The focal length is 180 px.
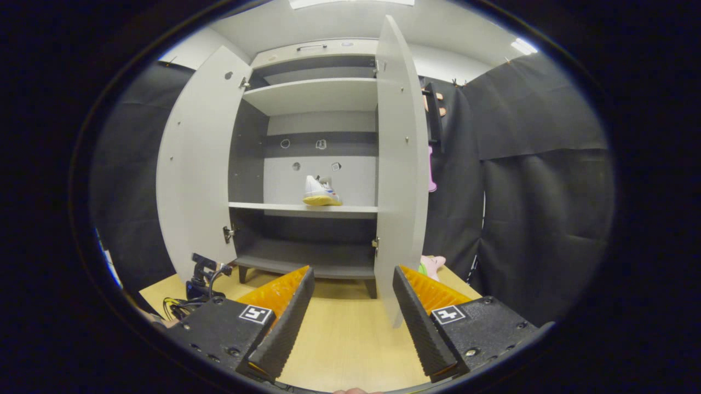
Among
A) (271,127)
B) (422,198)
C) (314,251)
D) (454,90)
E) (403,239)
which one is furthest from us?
(454,90)

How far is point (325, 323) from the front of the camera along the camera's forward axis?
342 mm

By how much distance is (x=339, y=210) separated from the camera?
43.9cm

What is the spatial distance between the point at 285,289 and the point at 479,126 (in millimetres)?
1363

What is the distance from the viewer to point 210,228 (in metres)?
0.358

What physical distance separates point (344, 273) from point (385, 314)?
179mm

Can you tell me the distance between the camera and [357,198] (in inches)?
28.70

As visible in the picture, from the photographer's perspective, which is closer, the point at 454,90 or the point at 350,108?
the point at 350,108

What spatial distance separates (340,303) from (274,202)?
556mm

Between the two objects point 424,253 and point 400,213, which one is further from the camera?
point 424,253

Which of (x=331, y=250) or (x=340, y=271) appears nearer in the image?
(x=340, y=271)

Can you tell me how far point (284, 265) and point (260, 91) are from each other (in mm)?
658

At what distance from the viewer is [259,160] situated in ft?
2.204

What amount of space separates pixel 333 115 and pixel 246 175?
0.472 metres

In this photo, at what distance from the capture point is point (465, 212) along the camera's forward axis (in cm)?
98.5

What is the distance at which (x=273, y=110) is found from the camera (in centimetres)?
61.7

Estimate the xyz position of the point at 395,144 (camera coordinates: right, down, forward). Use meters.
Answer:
(0.074, -0.111, 0.279)

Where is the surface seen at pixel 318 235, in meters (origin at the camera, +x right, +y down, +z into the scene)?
(-0.137, 0.160, 0.700)

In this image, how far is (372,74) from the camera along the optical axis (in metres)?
0.559

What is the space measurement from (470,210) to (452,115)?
75.7 centimetres

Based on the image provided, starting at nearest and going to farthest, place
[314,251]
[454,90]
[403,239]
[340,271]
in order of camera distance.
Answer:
1. [403,239]
2. [340,271]
3. [314,251]
4. [454,90]

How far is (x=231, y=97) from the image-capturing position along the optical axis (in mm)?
363

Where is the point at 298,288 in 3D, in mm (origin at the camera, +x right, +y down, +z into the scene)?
(-38, 70, 107)
